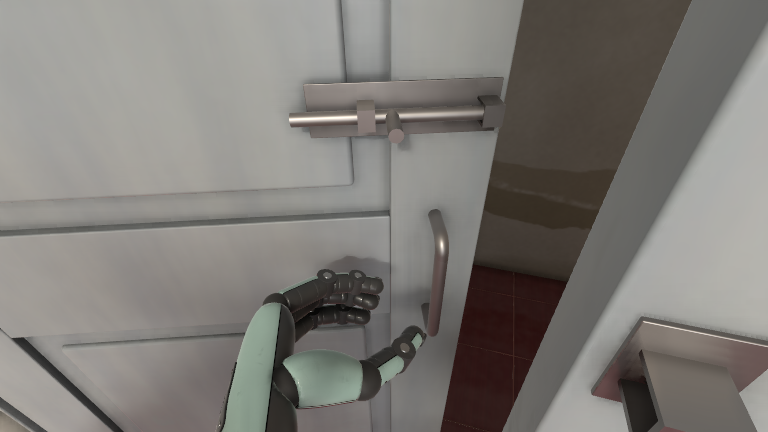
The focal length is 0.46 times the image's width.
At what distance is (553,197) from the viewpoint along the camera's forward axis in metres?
1.377

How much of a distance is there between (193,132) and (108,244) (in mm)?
146

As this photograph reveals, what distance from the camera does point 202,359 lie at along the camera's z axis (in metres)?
0.447

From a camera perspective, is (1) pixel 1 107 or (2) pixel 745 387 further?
(1) pixel 1 107

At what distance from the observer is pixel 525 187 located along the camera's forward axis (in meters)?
1.384

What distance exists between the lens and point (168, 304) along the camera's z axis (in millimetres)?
377

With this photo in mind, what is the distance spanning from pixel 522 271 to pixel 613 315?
1650 mm

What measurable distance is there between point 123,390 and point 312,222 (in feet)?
1.276

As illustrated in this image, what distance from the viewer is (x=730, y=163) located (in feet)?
0.226

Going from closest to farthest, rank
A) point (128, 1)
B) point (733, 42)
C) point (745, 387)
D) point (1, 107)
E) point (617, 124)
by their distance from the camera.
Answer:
point (733, 42) < point (745, 387) < point (128, 1) < point (1, 107) < point (617, 124)

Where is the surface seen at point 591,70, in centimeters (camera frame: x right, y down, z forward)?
(62.5, -43.8, 109.5)

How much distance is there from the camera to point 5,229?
0.317 m

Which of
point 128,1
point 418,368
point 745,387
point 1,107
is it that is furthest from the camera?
point 418,368

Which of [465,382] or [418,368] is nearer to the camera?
[418,368]

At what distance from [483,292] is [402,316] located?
1.230 m

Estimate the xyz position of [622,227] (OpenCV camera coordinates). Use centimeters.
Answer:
(6.4, 0.3, 9.7)

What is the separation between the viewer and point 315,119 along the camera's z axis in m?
0.246

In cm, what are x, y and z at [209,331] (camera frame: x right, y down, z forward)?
(-20.4, 13.5, 42.4)

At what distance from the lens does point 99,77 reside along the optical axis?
0.793ft

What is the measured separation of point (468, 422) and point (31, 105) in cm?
126.1

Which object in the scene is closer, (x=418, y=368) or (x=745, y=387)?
(x=745, y=387)

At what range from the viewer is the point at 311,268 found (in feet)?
1.180

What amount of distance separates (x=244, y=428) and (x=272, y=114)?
0.652 ft
